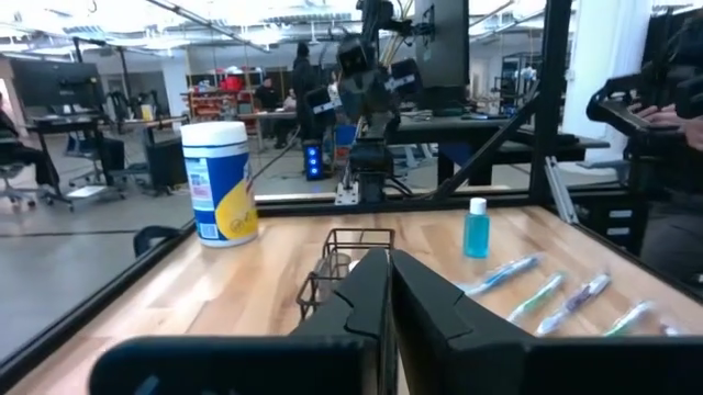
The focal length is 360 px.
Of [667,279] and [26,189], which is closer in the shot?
[667,279]

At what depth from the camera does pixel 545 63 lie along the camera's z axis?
0.703 m

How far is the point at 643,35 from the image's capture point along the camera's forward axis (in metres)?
3.153

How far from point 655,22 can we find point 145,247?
4.236 metres

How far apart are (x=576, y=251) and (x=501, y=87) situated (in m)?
4.348

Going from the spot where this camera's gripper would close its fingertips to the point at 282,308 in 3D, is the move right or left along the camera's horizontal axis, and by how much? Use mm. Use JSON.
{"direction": "left", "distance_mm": 102}

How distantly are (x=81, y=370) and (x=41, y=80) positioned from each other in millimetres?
4195

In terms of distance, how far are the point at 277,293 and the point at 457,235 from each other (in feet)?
1.113

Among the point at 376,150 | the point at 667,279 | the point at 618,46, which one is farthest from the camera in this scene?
the point at 618,46

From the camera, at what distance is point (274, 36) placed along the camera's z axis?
467.7 centimetres

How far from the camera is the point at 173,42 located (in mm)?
4641

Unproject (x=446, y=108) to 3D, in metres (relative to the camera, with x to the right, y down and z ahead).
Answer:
(0.345, -0.351, 1.332)

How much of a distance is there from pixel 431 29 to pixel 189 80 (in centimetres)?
432.1

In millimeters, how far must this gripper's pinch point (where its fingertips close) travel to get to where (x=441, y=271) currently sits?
443

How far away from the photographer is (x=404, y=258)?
0.323 feet

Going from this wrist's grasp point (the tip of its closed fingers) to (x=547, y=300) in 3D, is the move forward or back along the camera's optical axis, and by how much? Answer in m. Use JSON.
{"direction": "forward", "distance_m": 0.336}

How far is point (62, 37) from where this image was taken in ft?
14.272

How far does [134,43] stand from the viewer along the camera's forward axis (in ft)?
14.886

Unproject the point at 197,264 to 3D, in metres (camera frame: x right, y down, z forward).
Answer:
(-0.258, 0.104, 0.581)

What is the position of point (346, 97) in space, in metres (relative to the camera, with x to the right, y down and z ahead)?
(-0.013, -0.164, 0.560)

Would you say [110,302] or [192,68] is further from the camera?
[192,68]

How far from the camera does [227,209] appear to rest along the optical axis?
2.049ft

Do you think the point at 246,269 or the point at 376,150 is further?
the point at 376,150

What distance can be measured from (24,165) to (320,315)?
466.0cm

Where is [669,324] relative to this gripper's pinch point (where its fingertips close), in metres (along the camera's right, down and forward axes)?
(0.334, 0.115, 0.276)

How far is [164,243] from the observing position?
635 millimetres

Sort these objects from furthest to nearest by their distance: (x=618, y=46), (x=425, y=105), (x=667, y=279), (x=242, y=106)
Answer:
(x=242, y=106) → (x=618, y=46) → (x=425, y=105) → (x=667, y=279)
